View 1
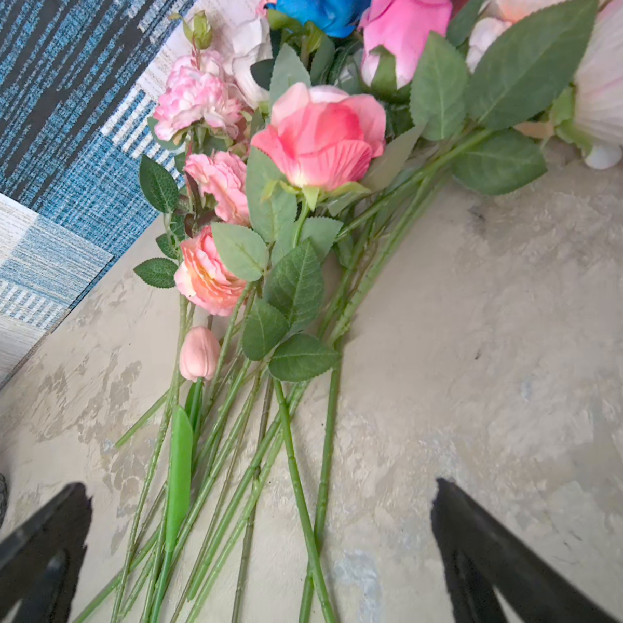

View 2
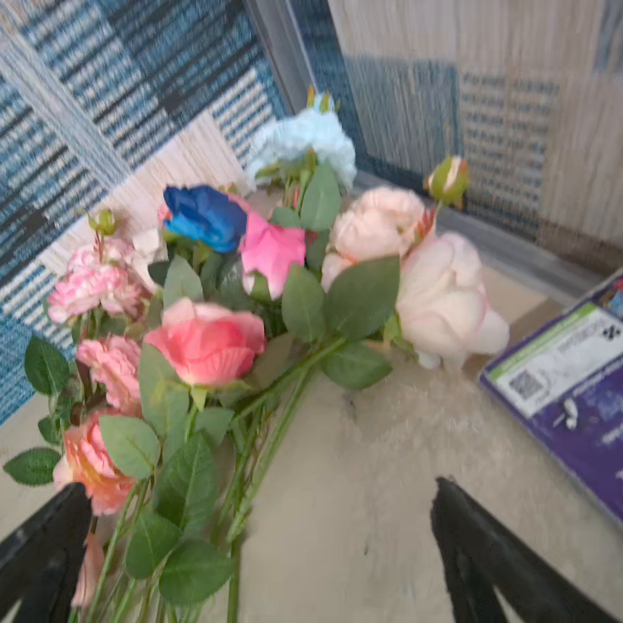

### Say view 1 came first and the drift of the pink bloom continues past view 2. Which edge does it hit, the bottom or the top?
the bottom

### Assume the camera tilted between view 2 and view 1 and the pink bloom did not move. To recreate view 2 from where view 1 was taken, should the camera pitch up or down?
up

